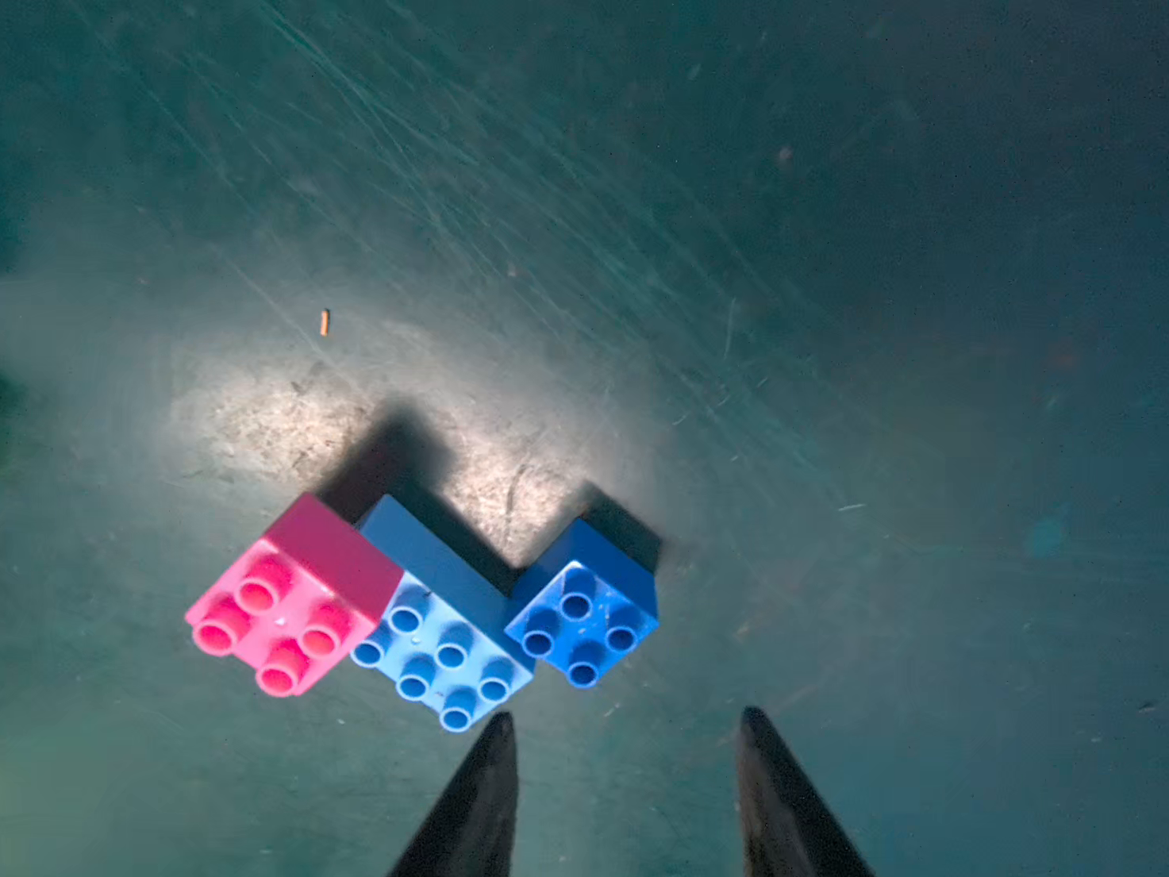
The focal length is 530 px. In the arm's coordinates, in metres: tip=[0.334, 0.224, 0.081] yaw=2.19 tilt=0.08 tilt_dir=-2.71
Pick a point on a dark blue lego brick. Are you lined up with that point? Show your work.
Dark blue lego brick: at (586, 597)
Where the gripper would land: (627, 577)
Gap right in the picture ≈ -0.011 m
Gap up in the picture ≈ -0.002 m
Picture right, in the arm's axes = (cos(yaw), sin(yaw)) = (cos(2.19), sin(2.19)) = (-0.580, 0.814)
Picture up, in the arm's axes = (-sin(yaw), cos(yaw)) = (-0.814, -0.580)
Move = gap right × picture right + gap up × picture up = -0.011 × (-0.580, 0.814) + (-0.002) × (-0.814, -0.580) = (0.008, -0.008) m
Target = tip + move = (0.334, 0.224) + (0.008, -0.008) = (0.342, 0.216) m
Length of the move = √(0.008² + (-0.008)²) = 0.011 m
Lined up (within 0.02 m)? 0.011 < 0.02, so yes
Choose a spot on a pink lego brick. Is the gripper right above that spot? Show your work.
Pink lego brick: at (300, 600)
Where the gripper would land: (627, 577)
Gap right in the picture ≈ -0.074 m
Gap up in the picture ≈ 0.012 m (as if seen from straight overhead; perspective puts the point's pixel below the landing spot)
Picture right, in the arm's axes = (cos(yaw), sin(yaw)) = (cos(2.19), sin(2.19)) = (-0.580, 0.814)
Picture up, in the arm's axes = (-sin(yaw), cos(yaw)) = (-0.814, -0.580)
Move = gap right × picture right + gap up × picture up = -0.074 × (-0.580, 0.814) + 0.012 × (-0.814, -0.580) = (0.033, -0.067) m
Target = tip + move = (0.334, 0.224) + (0.033, -0.067) = (0.367, 0.157) m
Length of the move = √(0.033² + (-0.067)²) = 0.075 m
Lined up (within 0.02 m)? 0.075 ≥ 0.02, so no
